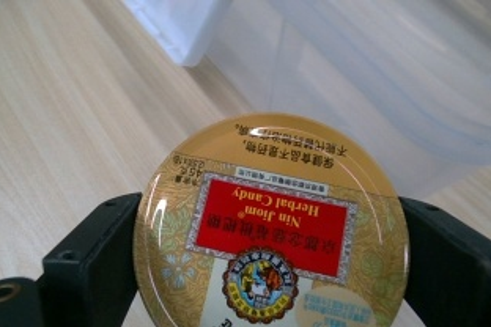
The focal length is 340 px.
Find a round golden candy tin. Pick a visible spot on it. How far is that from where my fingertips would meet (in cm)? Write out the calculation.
Where the fingertips would meet: pixel (257, 208), depth ≈ 11.2 cm
Round golden candy tin: pixel (271, 231), depth ≈ 7.9 cm
Ahead = object depth - fingertip depth = 7.9 - 11.2 = -3.3 cm
Right of the fingertips ≈ 0.1 cm
Down from the fingertips ≈ 0.4 cm
Straight-line distance = √(ahead² + right² + down²) = √((-3.3)² + 0.1² + 0.4²) = 3.3 cm
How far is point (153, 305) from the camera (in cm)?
7.7
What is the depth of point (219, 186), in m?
0.082
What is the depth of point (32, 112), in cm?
22.3
